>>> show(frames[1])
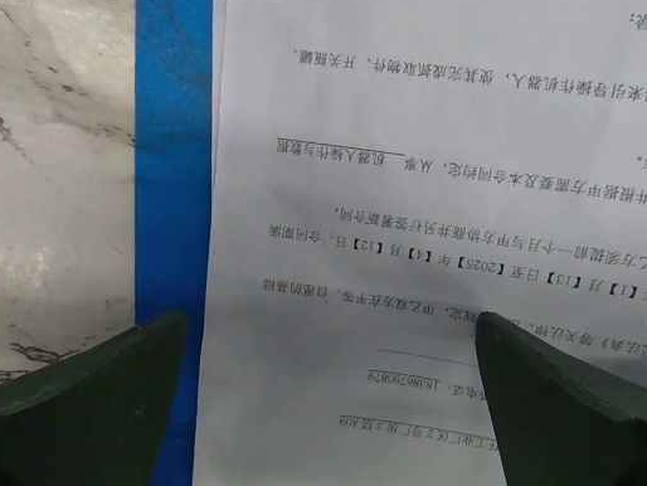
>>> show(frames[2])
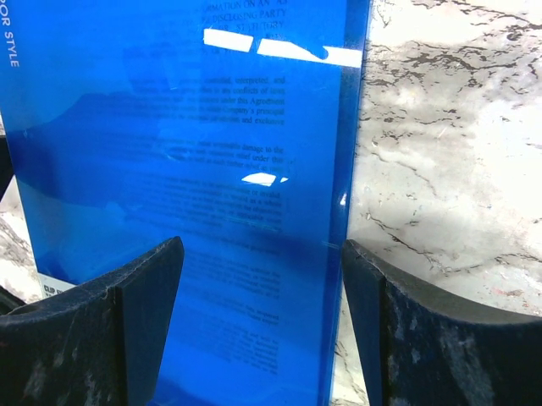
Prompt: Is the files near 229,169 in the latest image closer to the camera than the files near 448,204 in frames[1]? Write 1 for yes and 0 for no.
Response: 0

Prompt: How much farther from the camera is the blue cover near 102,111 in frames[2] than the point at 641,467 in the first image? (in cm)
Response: 13.9cm

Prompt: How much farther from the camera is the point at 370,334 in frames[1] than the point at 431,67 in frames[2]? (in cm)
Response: 3.6cm

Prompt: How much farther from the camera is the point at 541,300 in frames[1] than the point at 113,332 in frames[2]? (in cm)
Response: 5.5cm

